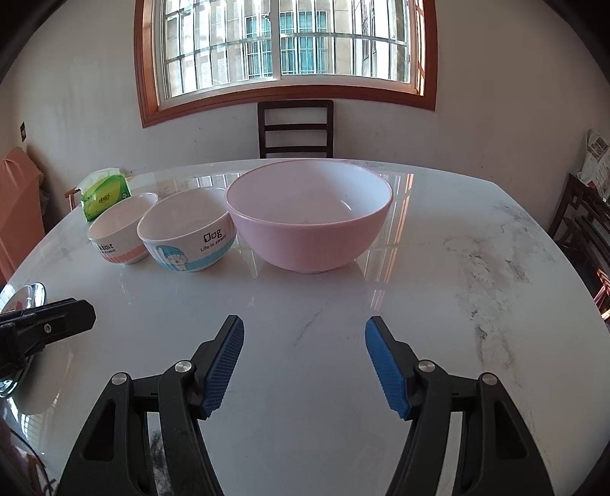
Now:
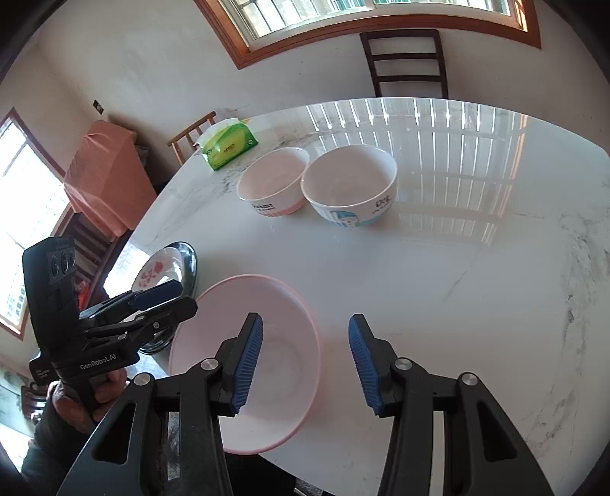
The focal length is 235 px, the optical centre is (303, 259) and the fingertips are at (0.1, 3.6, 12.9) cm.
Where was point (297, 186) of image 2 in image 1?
[138, 227]
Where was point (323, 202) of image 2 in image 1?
[151, 237]
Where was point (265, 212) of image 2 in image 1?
[108, 256]
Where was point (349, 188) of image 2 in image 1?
[183, 225]
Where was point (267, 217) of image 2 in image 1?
[111, 264]
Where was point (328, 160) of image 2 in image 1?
[172, 201]
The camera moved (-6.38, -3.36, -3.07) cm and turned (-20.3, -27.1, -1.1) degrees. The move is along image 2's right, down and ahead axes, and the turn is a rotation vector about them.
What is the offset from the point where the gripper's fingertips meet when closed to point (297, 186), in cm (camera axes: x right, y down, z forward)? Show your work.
Same point in image 1: (138, 227)
Lens distortion: significant, but it mostly cancels in the depth
Corrected for the turn = (138, 227) rotated by (20.3, 27.1, 1.1) degrees = (263, 146)
Shift in y = 146 - 186 = -40 px
Pixels from centre = 146 - 259 = -113 px
Depth = (focal length * move down - pixels from centre * move ahead) / shift = (235 * (-3.36) - (-113) * (-3.07)) / (-40) = (-789.6 - 346.91) / (-40) = -1136.51 / (-40) = 28.4 cm
Right of the camera: about -0.8 cm
Down from the camera: about -9.2 cm
Offset = (right, down, depth) - fingertips = (-0.8, -9.2, 28.4) - (0.1, 3.6, 12.9) = (-0.9, -12.8, 15.5) cm
Between the fingers? no
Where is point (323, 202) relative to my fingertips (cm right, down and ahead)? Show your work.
Same point in image 1: (151, 237)
Lens distortion: too large to triangulate
Depth by eye: about 28.7 cm
Right of the camera: about 2.5 cm
Down from the camera: about -7.1 cm
Offset = (right, down, depth) - fingertips = (2.5, -7.1, 28.7) - (0.1, 3.6, 12.9) = (2.4, -10.7, 15.8) cm
Between the fingers? no
